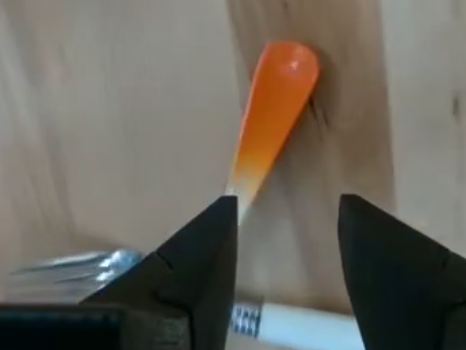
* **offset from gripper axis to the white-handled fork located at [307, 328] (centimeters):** 0.6 right / 4.2 down
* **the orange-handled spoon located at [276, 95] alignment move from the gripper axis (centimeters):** 0.4 left / 2.6 up
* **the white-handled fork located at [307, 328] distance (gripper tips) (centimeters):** 4.3
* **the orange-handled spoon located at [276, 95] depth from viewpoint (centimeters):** 11.7
